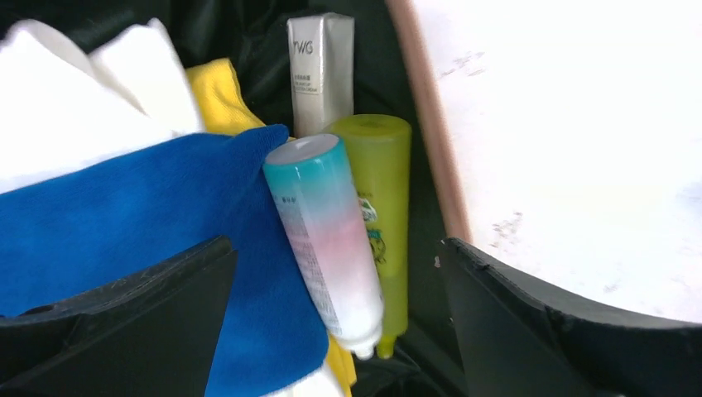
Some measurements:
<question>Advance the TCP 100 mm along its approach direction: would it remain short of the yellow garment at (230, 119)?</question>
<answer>Nope</answer>
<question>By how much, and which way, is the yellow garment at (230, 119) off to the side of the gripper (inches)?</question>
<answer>Maybe 2.3 in left.</answer>
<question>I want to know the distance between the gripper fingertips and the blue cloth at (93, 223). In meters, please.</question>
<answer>Estimated at 0.114 m.</answer>
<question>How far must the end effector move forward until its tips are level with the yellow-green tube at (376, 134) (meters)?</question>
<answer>Around 0.067 m forward.</answer>
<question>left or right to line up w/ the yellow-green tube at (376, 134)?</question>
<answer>My answer: right.</answer>
